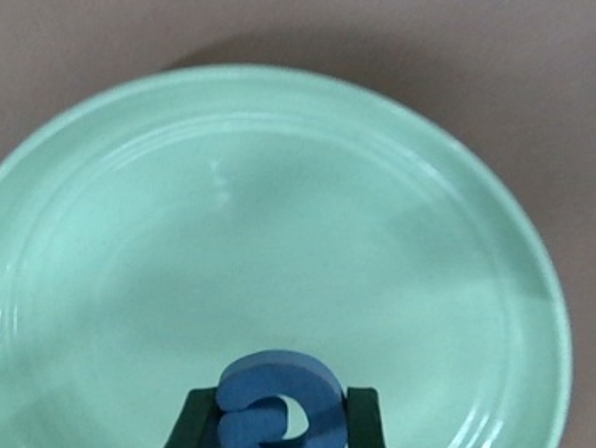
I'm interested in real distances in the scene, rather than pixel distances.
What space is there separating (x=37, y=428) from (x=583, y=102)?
21.1 cm

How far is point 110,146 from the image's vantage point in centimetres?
20.4

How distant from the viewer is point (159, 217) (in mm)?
215

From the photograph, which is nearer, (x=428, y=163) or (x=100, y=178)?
(x=428, y=163)

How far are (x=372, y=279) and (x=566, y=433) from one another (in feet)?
0.305

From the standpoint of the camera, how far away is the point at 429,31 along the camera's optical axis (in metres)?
0.193

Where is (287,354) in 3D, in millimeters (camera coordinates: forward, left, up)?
(153, 2, -30)

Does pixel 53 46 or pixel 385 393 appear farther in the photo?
pixel 385 393

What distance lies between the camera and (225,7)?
0.642ft

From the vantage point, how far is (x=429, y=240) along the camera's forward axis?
20.8 centimetres

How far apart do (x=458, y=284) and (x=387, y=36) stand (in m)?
0.082

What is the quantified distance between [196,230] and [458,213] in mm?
84

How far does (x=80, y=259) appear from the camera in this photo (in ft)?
0.726

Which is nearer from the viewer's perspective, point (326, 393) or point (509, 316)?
point (326, 393)

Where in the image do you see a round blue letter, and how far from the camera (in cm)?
[281, 416], 15.2 cm

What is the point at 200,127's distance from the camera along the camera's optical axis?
0.660 feet

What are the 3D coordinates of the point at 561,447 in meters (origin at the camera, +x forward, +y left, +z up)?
(0.236, -0.095, -0.080)

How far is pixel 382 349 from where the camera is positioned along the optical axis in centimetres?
22.5
